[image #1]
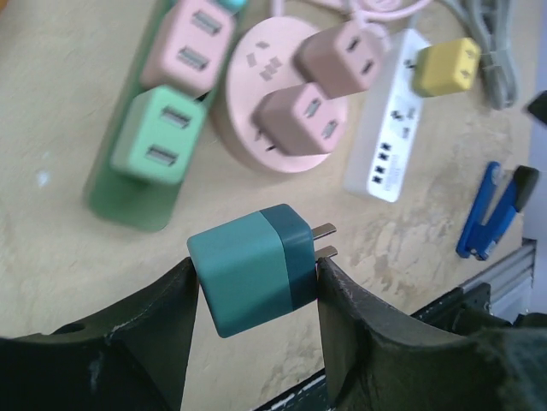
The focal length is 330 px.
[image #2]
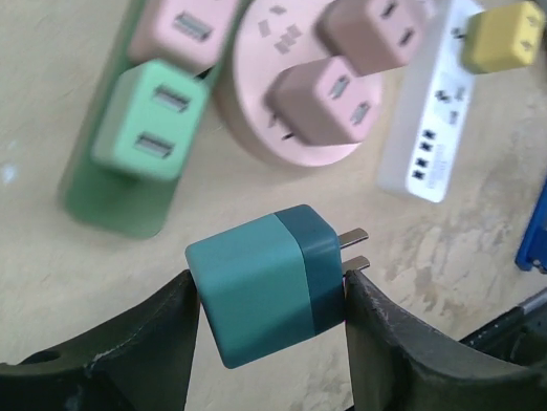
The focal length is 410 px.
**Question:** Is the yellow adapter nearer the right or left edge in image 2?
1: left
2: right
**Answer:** 2

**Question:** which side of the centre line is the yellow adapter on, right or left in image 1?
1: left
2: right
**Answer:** 2

